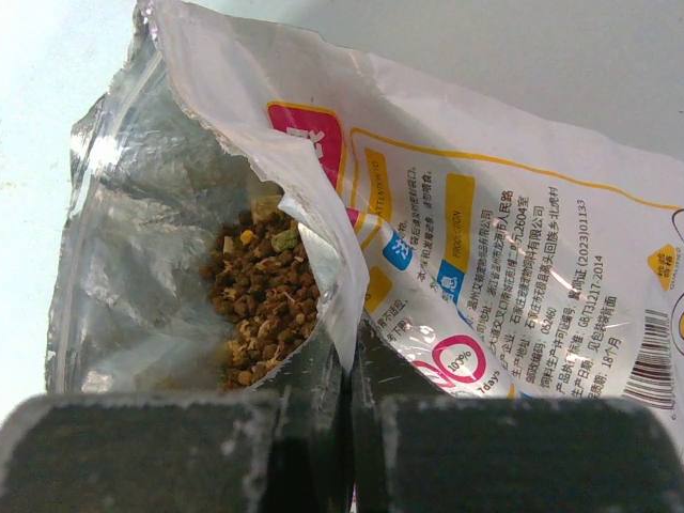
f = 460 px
(1) Out of the point at (605,385) and the point at (604,110), which is closer in?
Solution: the point at (605,385)
(2) Compute the depth of the point at (326,94) in camera coordinates. (in m)
Solution: about 0.146 metres
(3) I'm trying to figure out if the point at (102,73) or the point at (359,333) is closer to the camera. Which?
Solution: the point at (359,333)
